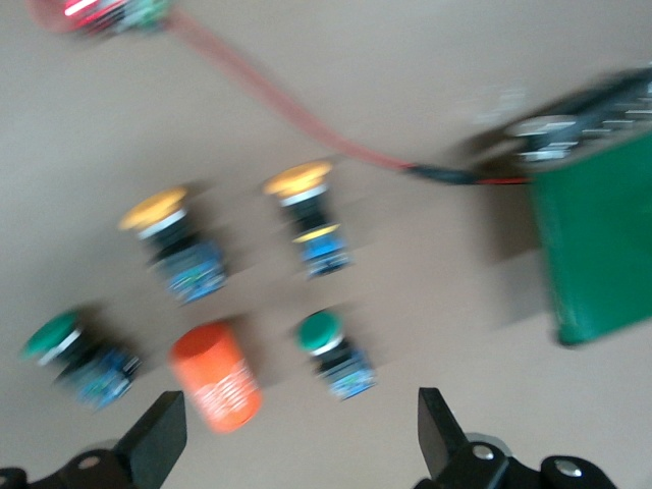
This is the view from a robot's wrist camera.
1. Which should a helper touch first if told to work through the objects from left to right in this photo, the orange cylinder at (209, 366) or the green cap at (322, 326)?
the orange cylinder
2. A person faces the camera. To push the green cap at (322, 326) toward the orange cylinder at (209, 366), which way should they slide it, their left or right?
right
